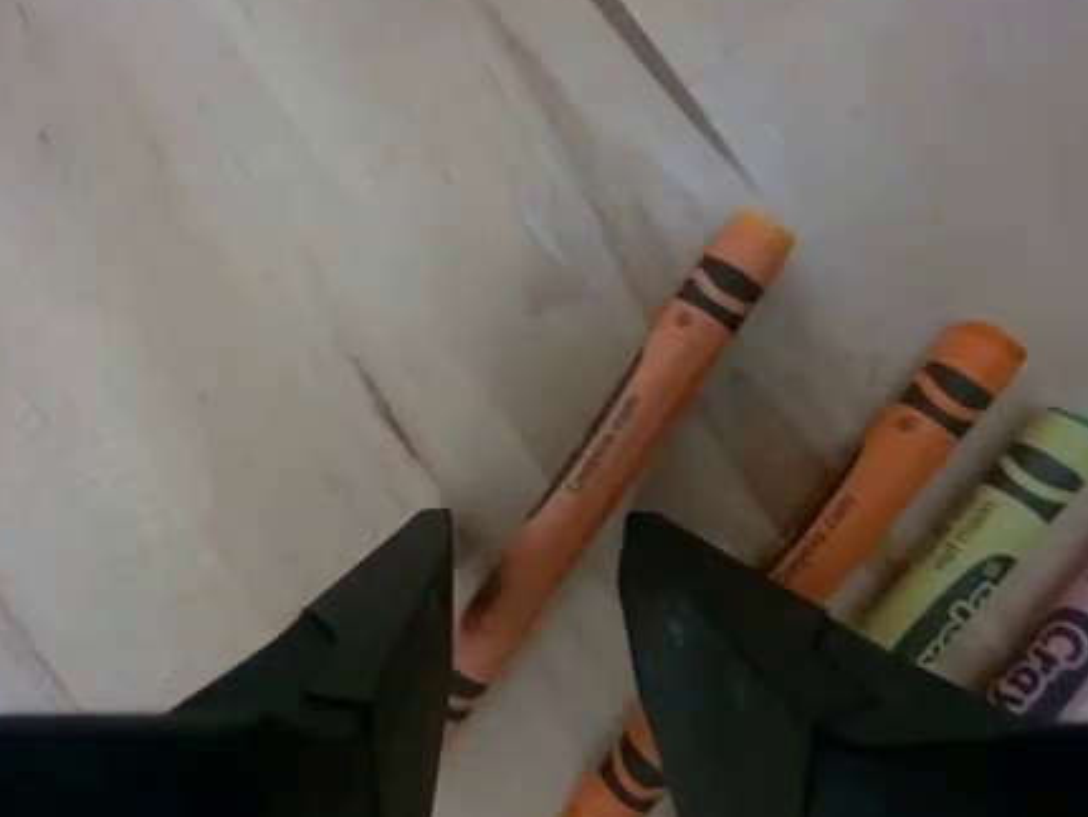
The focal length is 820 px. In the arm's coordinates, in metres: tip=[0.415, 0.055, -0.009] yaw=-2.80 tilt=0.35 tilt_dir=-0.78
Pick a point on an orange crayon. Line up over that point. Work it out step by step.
Orange crayon: pixel (613, 471)
Where the gripper would land: (543, 547)
Gap right in the image ~ 0.009 m
Gap up in the image ~ 0.012 m
Image right, in the arm's axes = (cos(yaw), sin(yaw)) = (cos(-2.80), sin(-2.80)) = (-0.942, -0.335)
Image up, in the arm's axes = (-sin(yaw), cos(yaw)) = (0.335, -0.942)
Move = gap right * image right + gap up * image up = 0.009 * (-0.942, -0.335) + 0.012 * (0.335, -0.942) = (-0.004, -0.014) m
Goal = tip + move = (0.415, 0.055) + (-0.004, -0.014) = (0.411, 0.041) m
Distance to move = sqrt((-0.004)**2 + (-0.014)**2) = 0.015 m
Already lined up (within 0.02 m)? 0.015 < 0.02, so yes
